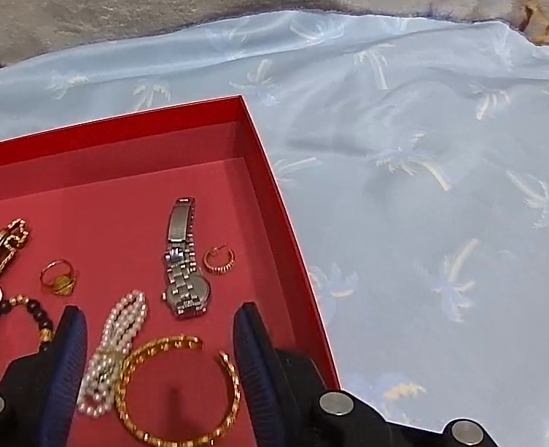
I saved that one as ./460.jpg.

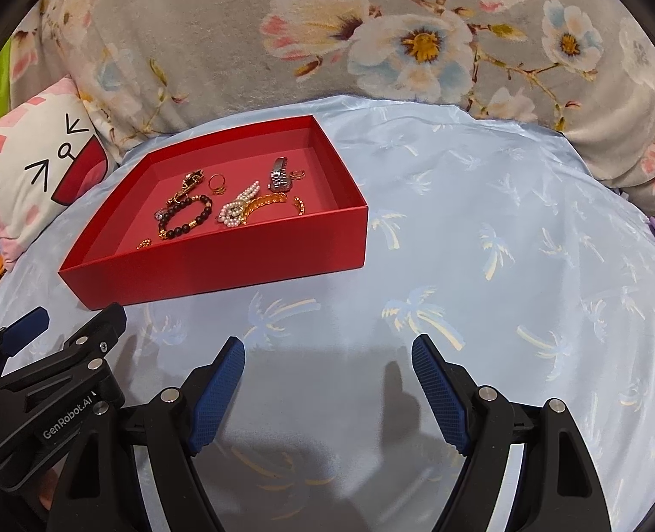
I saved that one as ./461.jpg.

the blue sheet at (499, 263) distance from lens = 17.9 centimetres
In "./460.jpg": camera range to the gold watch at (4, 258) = 23.8 centimetres
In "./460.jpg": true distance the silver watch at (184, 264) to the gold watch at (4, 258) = 11.4 centimetres
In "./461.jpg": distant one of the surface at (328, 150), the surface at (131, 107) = the surface at (131, 107)
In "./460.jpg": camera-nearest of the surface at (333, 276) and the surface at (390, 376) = the surface at (390, 376)
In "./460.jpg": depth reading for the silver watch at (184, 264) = 24.0 centimetres
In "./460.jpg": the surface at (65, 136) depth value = 26.1 centimetres
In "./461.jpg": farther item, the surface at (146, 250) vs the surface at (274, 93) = the surface at (274, 93)
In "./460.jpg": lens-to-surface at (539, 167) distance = 27.9 centimetres
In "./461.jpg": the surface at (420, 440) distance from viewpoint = 10.2 centimetres
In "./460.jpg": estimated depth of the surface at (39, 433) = 6.9 centimetres
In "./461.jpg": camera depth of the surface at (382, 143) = 32.5 centimetres
